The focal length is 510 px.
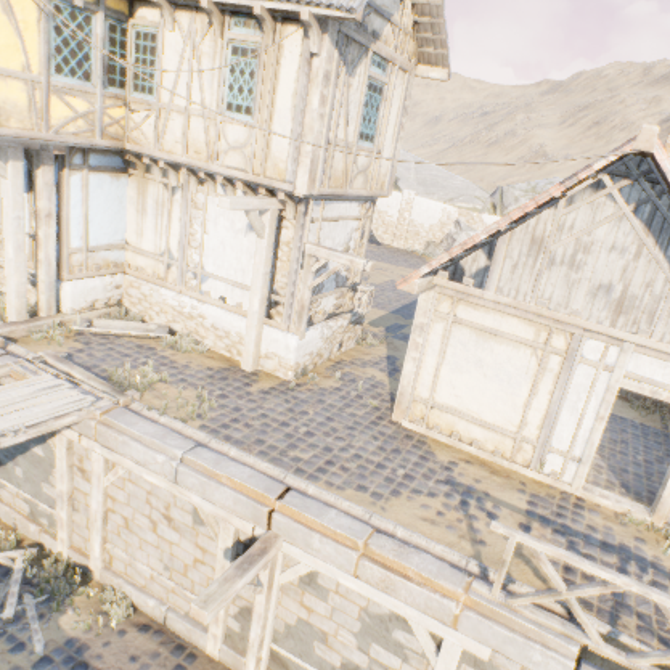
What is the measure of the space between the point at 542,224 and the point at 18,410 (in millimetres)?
8752

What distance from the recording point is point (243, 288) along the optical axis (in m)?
11.7

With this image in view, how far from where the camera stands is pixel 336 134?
9994 millimetres

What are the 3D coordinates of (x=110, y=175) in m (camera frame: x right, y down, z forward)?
(-4.98, -3.61, 12.28)

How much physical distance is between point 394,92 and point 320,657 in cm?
1112

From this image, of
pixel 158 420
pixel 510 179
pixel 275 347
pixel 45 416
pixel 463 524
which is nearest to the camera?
pixel 463 524

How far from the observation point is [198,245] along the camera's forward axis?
12.1 metres

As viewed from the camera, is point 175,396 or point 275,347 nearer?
point 175,396

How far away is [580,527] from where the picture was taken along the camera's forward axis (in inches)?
315

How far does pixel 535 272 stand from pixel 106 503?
8381mm

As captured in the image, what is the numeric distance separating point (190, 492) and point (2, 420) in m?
2.93

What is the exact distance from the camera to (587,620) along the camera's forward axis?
5.74 meters

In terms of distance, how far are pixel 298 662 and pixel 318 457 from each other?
3072 mm

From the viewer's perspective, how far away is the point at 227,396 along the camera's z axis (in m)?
10.4

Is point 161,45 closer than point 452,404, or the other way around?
point 452,404

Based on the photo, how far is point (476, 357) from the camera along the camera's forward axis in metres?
9.22

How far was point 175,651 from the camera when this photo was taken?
8.97 metres

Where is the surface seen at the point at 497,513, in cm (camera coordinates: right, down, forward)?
(265, 287, 807)

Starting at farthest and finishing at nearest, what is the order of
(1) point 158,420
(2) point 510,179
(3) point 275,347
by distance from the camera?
(2) point 510,179
(3) point 275,347
(1) point 158,420

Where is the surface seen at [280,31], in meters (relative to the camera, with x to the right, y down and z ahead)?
(-0.91, -5.37, 9.18)

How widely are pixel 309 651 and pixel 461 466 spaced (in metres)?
3.80

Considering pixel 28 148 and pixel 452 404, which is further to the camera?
pixel 28 148

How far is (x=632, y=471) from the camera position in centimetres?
984
